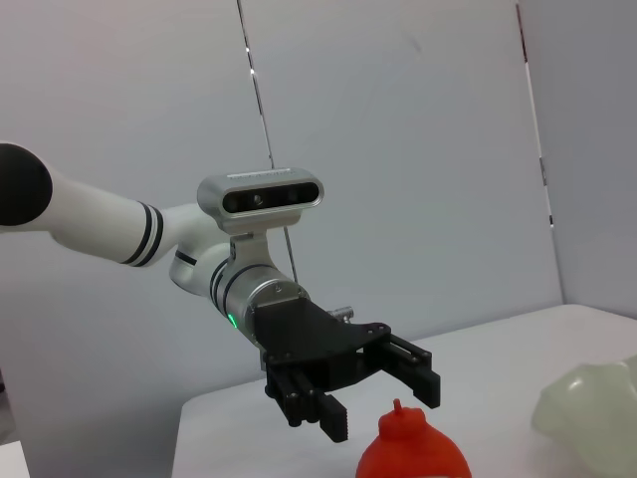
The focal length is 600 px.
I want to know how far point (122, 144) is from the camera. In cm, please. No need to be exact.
Somewhere near 79 cm.

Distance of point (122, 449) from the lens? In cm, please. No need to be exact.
About 83 cm from the camera.

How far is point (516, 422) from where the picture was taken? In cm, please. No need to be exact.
Roughly 57 cm from the viewpoint.

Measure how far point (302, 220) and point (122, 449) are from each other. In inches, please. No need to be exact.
That's roughly 16 in.

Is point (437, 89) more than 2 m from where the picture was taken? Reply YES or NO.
NO.

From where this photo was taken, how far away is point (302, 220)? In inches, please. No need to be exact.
34 in.

